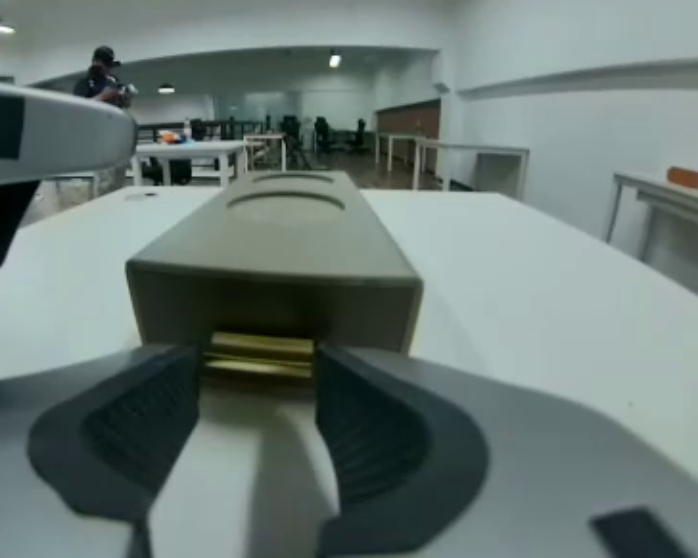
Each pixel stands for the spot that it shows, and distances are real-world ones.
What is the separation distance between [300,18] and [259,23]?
0.606 m

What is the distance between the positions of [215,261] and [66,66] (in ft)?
20.099

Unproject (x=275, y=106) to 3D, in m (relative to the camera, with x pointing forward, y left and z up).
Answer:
(5.241, 1.407, 3.609)

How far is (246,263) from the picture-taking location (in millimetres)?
104

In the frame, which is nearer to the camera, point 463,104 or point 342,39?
point 342,39

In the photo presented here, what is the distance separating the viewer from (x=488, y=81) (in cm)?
304.1

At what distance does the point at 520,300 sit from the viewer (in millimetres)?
239

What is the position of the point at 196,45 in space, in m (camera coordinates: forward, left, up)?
(2.910, 2.069, 3.402)

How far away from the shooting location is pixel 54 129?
0.048 m

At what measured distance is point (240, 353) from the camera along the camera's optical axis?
10.1cm

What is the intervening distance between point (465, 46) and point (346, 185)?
451.9 cm

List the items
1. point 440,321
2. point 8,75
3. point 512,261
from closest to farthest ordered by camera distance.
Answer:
point 440,321, point 512,261, point 8,75

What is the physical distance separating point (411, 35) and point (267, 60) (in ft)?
9.933

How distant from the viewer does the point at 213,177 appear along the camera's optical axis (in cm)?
390.5

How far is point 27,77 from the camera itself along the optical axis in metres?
2.229

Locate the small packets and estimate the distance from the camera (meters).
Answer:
[263,357], 0.103 meters

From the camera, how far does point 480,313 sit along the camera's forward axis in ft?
0.719

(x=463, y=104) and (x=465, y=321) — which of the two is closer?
(x=465, y=321)
